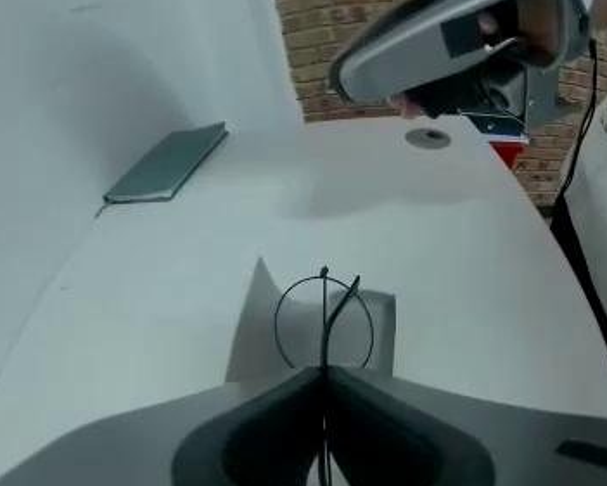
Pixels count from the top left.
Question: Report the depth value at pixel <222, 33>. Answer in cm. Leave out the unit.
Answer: 61.7

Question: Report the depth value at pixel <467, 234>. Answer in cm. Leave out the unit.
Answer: 23.1

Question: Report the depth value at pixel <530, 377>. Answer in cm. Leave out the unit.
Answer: 13.4

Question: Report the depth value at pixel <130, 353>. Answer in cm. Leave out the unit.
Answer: 20.9

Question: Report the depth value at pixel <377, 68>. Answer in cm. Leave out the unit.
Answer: 11.7

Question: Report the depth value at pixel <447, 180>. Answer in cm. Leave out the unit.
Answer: 29.1

